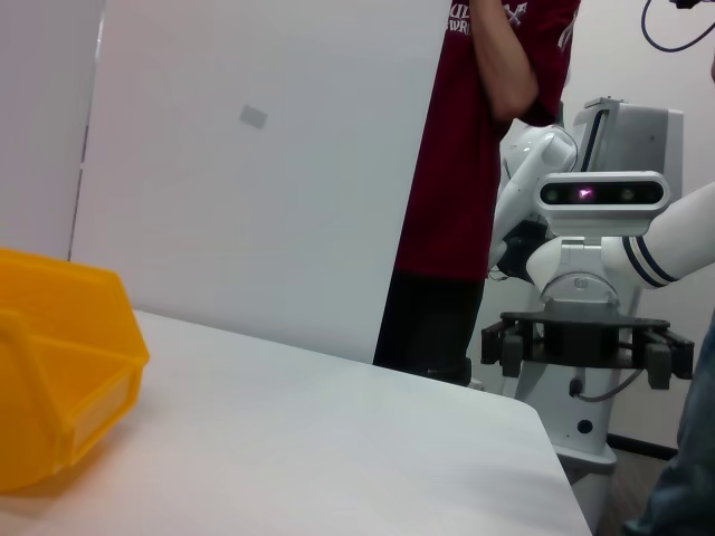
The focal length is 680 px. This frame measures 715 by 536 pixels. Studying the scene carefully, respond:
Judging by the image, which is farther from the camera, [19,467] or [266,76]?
[266,76]

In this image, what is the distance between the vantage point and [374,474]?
0.544m

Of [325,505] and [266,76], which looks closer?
[325,505]

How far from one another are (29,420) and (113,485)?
0.085 meters

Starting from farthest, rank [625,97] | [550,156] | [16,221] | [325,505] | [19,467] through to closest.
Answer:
[625,97] > [550,156] > [16,221] > [325,505] > [19,467]

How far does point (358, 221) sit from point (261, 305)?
16.1cm

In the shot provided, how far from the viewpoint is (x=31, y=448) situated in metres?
0.398

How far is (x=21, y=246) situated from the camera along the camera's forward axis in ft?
2.576

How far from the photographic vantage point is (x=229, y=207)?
84.2cm

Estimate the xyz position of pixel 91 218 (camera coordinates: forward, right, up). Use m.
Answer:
(0.854, -0.323, 0.066)

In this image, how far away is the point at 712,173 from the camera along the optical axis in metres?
2.646

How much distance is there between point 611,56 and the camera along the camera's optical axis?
8.492 ft

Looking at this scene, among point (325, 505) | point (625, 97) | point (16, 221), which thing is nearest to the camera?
point (325, 505)

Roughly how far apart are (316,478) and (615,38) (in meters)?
2.518

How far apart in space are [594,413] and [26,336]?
6.382 feet

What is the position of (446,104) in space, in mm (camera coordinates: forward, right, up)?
(1057, 149, 259)

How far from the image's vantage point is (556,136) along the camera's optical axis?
1.836 metres

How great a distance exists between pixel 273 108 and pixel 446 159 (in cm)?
34.9

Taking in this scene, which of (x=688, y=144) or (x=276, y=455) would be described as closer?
(x=276, y=455)

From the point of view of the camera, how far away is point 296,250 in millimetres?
846

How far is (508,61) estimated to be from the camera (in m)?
1.002

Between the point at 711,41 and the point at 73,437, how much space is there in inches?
110.85

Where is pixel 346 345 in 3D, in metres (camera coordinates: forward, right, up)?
(0.861, -0.004, -0.095)
